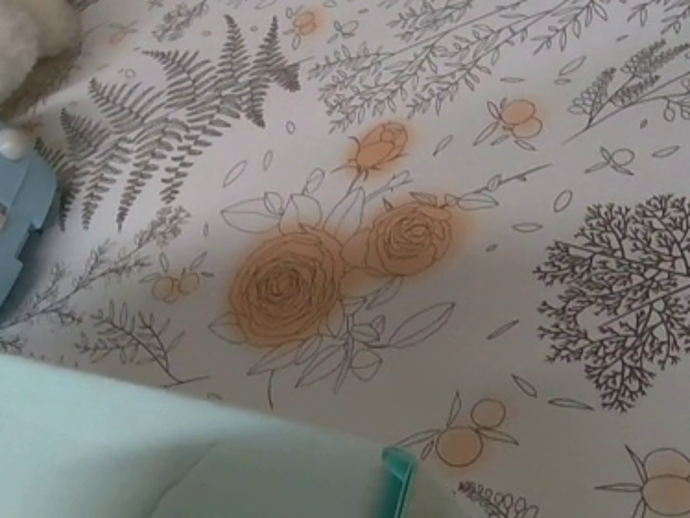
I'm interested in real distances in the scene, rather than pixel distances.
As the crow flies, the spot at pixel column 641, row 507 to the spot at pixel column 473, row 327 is 0.060 m.
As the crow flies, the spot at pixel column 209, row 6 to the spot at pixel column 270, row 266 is 0.155 m.
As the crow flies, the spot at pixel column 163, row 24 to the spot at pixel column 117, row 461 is 0.280 m.
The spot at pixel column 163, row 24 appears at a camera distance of 0.336 m.
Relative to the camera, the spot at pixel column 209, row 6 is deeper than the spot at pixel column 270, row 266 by 0.094 m.
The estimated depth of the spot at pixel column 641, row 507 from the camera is 0.160 m.
